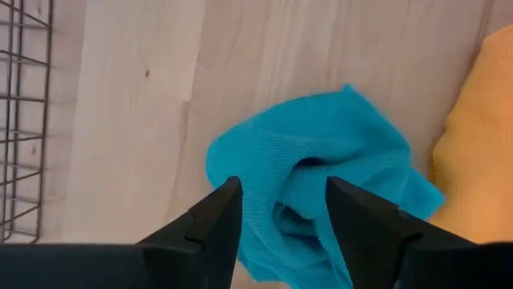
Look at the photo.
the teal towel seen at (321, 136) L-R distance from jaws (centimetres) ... 3 right
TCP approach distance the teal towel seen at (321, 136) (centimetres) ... 6
